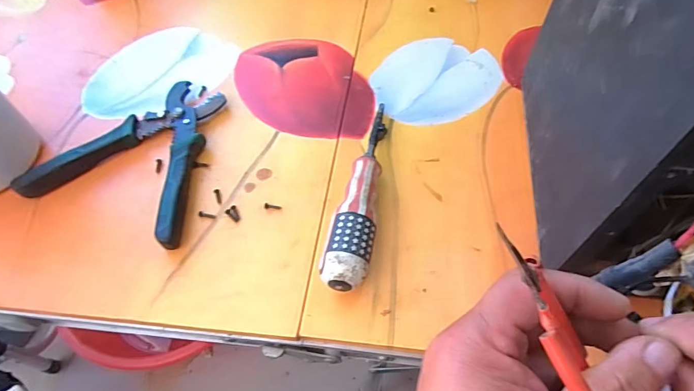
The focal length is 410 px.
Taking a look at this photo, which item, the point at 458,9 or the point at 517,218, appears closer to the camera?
the point at 517,218

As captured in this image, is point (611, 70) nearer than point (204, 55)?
Yes

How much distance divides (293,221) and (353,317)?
9.2cm

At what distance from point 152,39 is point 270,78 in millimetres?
144

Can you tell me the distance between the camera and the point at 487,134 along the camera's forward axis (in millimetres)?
378

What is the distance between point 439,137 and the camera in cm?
37.7

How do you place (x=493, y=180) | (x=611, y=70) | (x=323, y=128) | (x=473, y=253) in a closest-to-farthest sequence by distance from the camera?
(x=611, y=70)
(x=473, y=253)
(x=493, y=180)
(x=323, y=128)

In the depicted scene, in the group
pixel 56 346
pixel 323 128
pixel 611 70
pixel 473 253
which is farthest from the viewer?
pixel 56 346

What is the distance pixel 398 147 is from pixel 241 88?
0.166 m

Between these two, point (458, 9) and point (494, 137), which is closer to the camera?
point (494, 137)

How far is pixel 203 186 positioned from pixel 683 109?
0.320 m

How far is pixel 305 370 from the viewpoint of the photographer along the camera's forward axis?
2.514ft

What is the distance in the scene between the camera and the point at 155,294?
0.301m

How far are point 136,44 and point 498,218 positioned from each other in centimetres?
40.9

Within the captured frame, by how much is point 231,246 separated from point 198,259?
2.5cm

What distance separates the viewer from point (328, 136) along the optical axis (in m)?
0.378

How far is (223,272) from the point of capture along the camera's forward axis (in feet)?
1.002

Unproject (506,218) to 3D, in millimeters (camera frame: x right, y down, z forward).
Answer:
(130, 19, 323)

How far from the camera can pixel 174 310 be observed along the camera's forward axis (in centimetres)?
29.4

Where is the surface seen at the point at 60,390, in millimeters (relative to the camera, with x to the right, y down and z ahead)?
(-523, 360, 770)

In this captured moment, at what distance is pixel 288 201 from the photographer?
0.339 m

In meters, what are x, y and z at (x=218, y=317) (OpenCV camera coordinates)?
(-0.089, 0.086, 0.290)

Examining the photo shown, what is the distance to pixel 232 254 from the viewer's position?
31.4 cm
